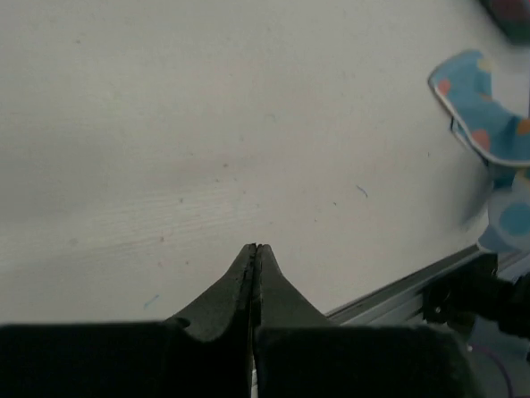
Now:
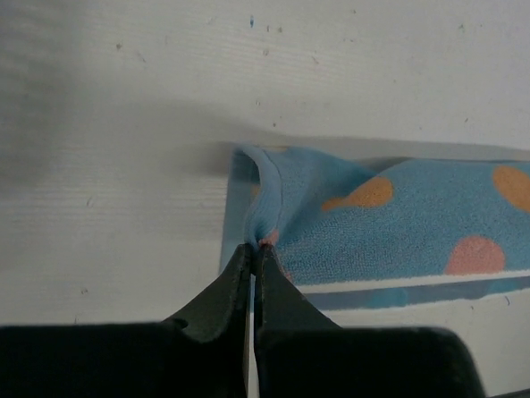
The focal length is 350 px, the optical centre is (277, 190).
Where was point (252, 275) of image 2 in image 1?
on the gripper
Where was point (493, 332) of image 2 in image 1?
[363, 216]
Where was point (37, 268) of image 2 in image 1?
out of view
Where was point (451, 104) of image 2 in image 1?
[242, 0]
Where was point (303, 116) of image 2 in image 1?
[89, 21]
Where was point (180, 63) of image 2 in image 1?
out of view
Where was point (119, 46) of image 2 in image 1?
out of view
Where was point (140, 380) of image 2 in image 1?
on the gripper
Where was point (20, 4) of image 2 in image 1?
out of view
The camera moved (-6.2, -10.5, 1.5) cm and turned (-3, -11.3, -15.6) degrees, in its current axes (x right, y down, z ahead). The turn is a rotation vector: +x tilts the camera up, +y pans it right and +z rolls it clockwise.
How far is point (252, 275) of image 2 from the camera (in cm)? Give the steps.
Same point in image 1: it moves with the camera, so can't triangulate
Depth: about 11.1 cm
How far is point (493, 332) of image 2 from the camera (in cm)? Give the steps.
Same point in image 1: (363, 216)
Lens distortion: small
Corrected for the turn = (363, 216) rotated by (3, 11.3, 15.6) degrees = (431, 232)
Disparity in y = 232 - 332 = -100 px
Pixels from centre = 232 - 190 = 42 px
Depth = (focal length * move down - pixels from centre * move ahead) / disparity = (350 * (-10.5) - 42 * 1.5) / (-100) = (-3675 - 63) / (-100) = -3738 / (-100) = 37.4 cm
